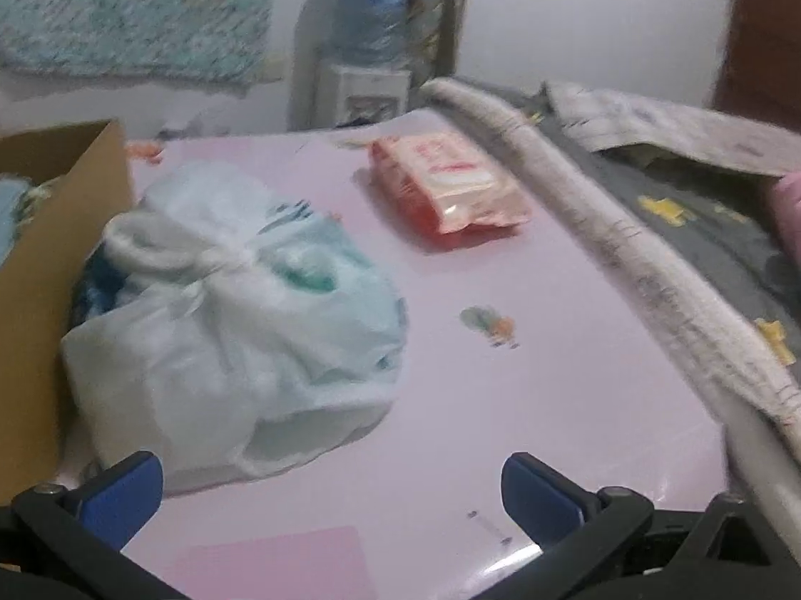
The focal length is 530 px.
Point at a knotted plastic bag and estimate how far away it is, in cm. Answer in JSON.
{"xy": [237, 326], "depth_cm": 27.0}
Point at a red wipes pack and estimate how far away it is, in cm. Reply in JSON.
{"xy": [448, 191], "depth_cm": 48.6}
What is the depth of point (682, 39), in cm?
198.0
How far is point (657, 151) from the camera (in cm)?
63.2
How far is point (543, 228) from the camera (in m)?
0.519
